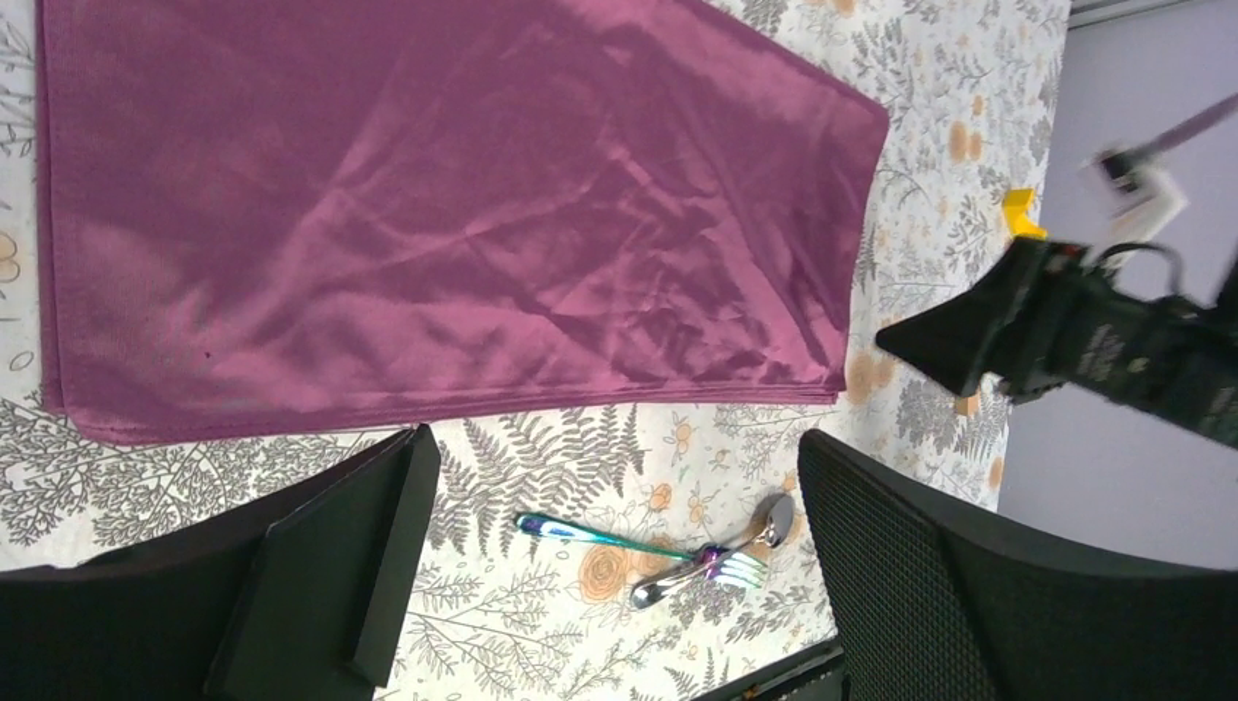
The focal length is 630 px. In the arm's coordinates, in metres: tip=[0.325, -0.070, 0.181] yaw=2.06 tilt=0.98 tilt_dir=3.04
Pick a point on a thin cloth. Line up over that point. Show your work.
Thin cloth: at (462, 208)
Going straight down, the gripper lands at: (374, 366)
Gap right in the picture: about 0.042 m
Gap up in the picture: about 0.073 m
Picture right, in the arm's axes = (cos(yaw), sin(yaw)) = (cos(2.06), sin(2.06)) = (-0.470, 0.883)
Picture up, in the arm's axes = (-sin(yaw), cos(yaw)) = (-0.883, -0.470)
Move = gap right * picture right + gap up * picture up = 0.042 * (-0.470, 0.883) + 0.073 * (-0.883, -0.470) = (-0.084, 0.003) m
Target = tip + move = (0.325, -0.070) + (-0.084, 0.003) = (0.241, -0.067) m
Distance to move = sqrt((-0.084)^2 + 0.003^2) = 0.084 m
Lined up before the move (within 0.02 m)? 0.084 >= 0.02, so no
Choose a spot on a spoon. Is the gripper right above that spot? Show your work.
Spoon: at (667, 583)
Going straight down, the gripper lands at: (374, 366)
Gap right in the picture: about 0.179 m
Gap up in the picture: about -0.155 m
Picture right, in the arm's axes = (cos(yaw), sin(yaw)) = (cos(2.06), sin(2.06)) = (-0.470, 0.883)
Picture up, in the arm's axes = (-sin(yaw), cos(yaw)) = (-0.883, -0.470)
Move = gap right * picture right + gap up * picture up = 0.179 * (-0.470, 0.883) + (-0.155) * (-0.883, -0.470) = (0.053, 0.231) m
Target = tip + move = (0.325, -0.070) + (0.053, 0.231) = (0.378, 0.161) m
Distance to move = sqrt(0.053^2 + 0.231^2) = 0.237 m
Lined up (within 0.02 m)? 0.237 >= 0.02, so no
